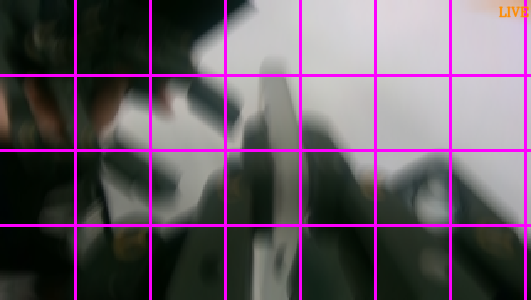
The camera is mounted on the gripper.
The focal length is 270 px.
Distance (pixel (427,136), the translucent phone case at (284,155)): 0.21 m
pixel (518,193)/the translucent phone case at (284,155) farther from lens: Pixel (518,193)
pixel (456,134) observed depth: 0.24 m
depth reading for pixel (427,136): 0.25 m
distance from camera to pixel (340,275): 0.20 m
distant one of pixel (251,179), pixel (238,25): Pixel (238,25)
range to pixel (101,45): 0.16 m
